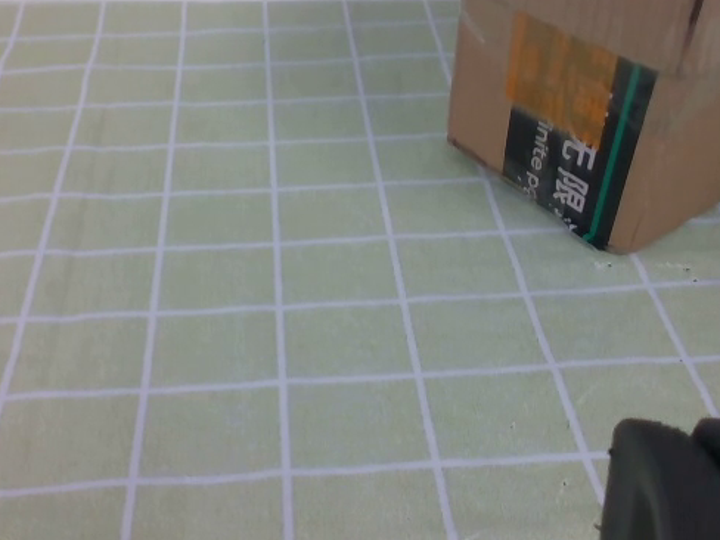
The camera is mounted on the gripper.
what's the real distance the surface at x=642, y=96 to the surface at x=319, y=515
No need to be exact.
Answer: ~189 millimeters
In this picture, how far from the camera is the surface at x=101, y=394? No need to be exact.
Answer: Roughly 315 millimeters from the viewpoint.
Would you say the surface at x=294, y=459 is behind the surface at x=537, y=58, depth-wise, from the camera's view? True or false?
Answer: False
Has the surface at x=319, y=515 got more than 140 millimeters of space between it and the camera? True or false?
Answer: True
please estimate depth for the surface at x=642, y=96
No need to be exact.
Answer: 332 millimeters or so.
Depth to the surface at x=58, y=117, please. No need to be exact.
Answer: Estimated at 463 millimeters.
what is distance of the surface at x=90, y=483 to the camera
No need to be exact.
Answer: The camera is 285 millimeters from the surface at x=90, y=483.
